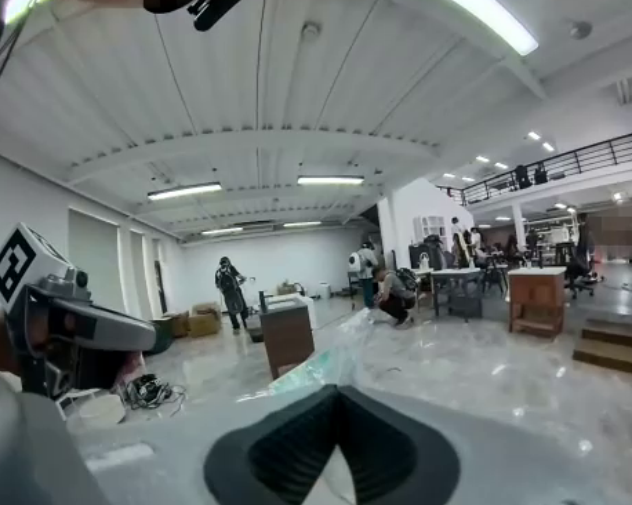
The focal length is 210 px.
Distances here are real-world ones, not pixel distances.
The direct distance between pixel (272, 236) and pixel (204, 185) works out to 265 cm.
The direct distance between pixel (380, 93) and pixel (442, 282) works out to 322 cm.
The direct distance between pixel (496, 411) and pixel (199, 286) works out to 623 cm.
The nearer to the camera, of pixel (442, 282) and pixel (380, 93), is pixel (380, 93).
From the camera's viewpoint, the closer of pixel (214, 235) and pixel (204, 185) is pixel (204, 185).
